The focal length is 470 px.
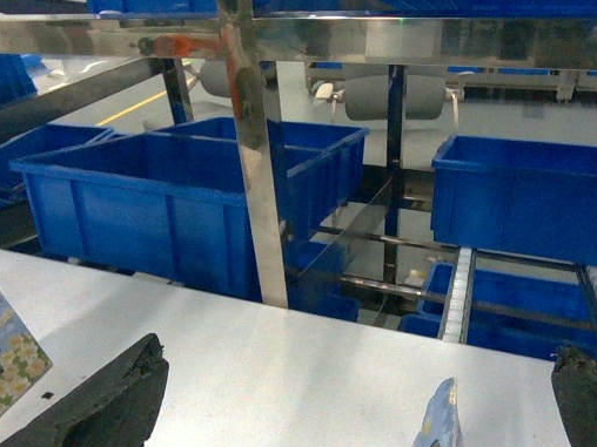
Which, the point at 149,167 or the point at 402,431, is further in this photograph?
the point at 149,167

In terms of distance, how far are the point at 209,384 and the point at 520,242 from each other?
63.7 cm

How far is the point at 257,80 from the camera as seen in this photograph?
18.20 inches

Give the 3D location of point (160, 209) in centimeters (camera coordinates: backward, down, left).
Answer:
(-72.4, -2.0, 20.8)

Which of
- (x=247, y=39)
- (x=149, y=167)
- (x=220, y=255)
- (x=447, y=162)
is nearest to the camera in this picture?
(x=247, y=39)

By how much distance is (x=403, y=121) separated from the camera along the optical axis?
112.3 centimetres

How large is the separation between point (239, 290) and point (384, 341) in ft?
0.86

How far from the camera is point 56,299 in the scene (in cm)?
67.0

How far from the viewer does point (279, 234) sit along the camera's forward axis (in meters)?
0.56

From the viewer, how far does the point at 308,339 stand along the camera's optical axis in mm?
563

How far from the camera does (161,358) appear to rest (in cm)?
9.8

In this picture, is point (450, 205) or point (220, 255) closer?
point (220, 255)

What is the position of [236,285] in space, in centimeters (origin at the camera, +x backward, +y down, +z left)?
(-72.0, 9.6, 9.3)

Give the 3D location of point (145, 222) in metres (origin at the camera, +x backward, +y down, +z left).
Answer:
(-0.749, -0.001, 0.239)

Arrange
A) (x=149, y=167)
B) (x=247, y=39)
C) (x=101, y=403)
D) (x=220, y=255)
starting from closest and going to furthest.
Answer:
(x=101, y=403) < (x=247, y=39) < (x=220, y=255) < (x=149, y=167)

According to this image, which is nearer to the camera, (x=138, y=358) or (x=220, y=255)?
(x=138, y=358)

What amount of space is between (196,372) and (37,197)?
49.2 cm

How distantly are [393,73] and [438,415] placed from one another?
90.8 cm

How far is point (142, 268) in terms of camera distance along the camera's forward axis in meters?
0.79

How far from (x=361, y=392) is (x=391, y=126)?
2.486ft

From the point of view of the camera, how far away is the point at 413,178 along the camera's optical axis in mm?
1209

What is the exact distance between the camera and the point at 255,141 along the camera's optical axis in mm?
501

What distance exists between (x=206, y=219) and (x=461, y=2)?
0.44 meters
